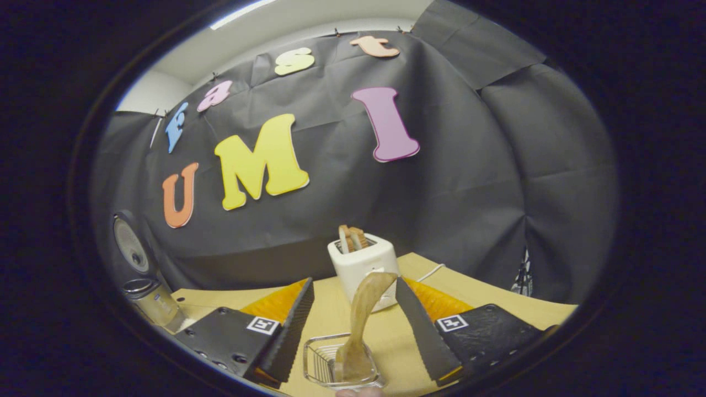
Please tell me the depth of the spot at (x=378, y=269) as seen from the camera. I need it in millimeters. It's 354mm away.
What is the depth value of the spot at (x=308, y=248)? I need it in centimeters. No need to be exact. It's roughly 59cm from the lens.
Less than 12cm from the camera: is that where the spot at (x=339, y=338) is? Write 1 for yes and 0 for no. 0
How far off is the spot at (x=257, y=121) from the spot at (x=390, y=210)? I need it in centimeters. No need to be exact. ~65cm
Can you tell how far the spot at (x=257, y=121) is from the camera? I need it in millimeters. 565mm, roughly.
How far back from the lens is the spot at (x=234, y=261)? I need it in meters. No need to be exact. About 0.59m from the camera.
